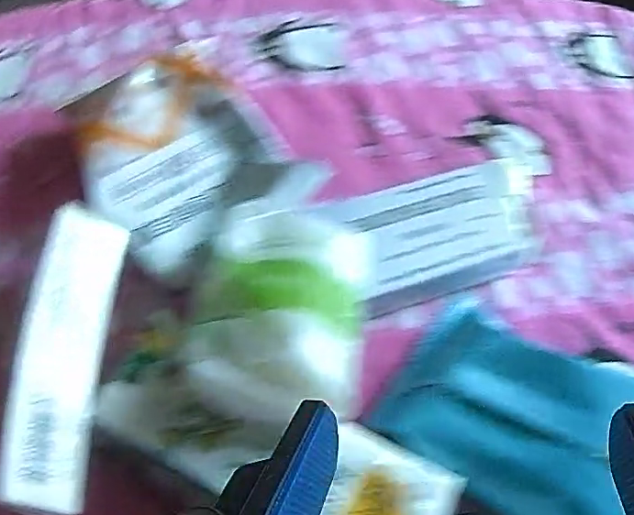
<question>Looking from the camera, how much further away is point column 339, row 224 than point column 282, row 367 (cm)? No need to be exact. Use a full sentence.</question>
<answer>The front-to-back separation from point column 282, row 367 back to point column 339, row 224 is 7 cm.</answer>
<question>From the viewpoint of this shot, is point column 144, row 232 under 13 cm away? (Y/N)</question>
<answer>N.</answer>
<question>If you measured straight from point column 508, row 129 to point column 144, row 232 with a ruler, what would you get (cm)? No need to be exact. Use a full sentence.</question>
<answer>As the crow flies, point column 508, row 129 to point column 144, row 232 is 19 cm.</answer>
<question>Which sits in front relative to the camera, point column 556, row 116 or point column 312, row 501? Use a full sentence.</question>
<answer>For point column 556, row 116 versus point column 312, row 501, closer to the camera is point column 312, row 501.</answer>
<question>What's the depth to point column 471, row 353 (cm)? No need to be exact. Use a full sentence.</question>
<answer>The camera is separated from point column 471, row 353 by 20 cm.</answer>
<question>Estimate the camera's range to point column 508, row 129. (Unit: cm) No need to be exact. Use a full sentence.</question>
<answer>The range from the camera to point column 508, row 129 is 29 cm.</answer>
